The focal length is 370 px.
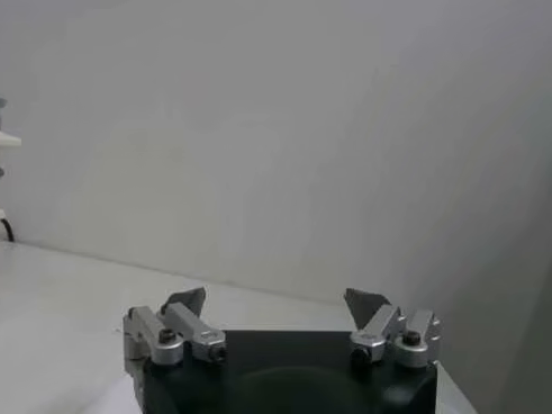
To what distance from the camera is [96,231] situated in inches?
22.16

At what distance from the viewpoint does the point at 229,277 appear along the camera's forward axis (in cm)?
56.4

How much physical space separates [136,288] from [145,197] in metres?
0.14

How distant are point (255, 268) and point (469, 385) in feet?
1.27

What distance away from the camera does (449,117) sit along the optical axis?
517 millimetres

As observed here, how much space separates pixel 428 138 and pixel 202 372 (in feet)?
1.58

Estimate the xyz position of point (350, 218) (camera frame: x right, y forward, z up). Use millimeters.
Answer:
(108, 545, -17)

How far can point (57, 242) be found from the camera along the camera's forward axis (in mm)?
568

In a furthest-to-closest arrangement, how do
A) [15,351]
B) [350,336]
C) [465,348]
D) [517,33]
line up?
[465,348]
[517,33]
[15,351]
[350,336]

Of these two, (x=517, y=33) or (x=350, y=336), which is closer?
(x=350, y=336)

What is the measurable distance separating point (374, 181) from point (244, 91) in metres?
0.23

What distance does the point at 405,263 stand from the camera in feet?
1.82

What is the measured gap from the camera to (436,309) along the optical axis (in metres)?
0.57

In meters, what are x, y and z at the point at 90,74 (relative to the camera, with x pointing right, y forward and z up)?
(-0.282, 0.545, 0.201)

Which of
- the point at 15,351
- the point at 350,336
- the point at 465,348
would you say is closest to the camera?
the point at 350,336

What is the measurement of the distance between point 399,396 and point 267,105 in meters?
0.45

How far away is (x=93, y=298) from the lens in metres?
0.44

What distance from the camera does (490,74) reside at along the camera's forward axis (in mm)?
506

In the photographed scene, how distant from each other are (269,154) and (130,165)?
21.1 cm

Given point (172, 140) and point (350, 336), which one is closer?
point (350, 336)

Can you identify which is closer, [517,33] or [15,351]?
[15,351]

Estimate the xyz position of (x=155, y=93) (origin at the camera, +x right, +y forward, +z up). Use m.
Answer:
(-0.179, 0.538, 0.168)

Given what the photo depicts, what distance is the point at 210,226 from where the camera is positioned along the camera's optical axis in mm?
555
